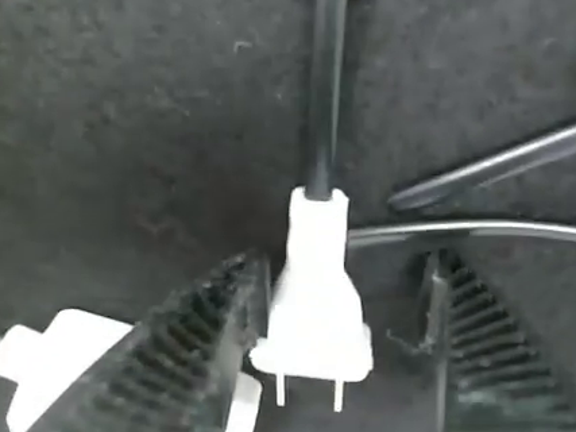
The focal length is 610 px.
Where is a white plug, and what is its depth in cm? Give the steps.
Pixel: (320, 339)
Endpoints: (309, 377), (326, 201)
Span in pixels = √((326 - 309)² + (377 - 201)²) = 177 px
Actual span ≈ 3.7 cm
Distance = focal length · actual span / span in pixels = 610 · 3.7 / 177 = 12.8 cm
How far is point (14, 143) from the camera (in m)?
0.117
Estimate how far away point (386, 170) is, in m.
0.114
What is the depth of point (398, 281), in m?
0.131
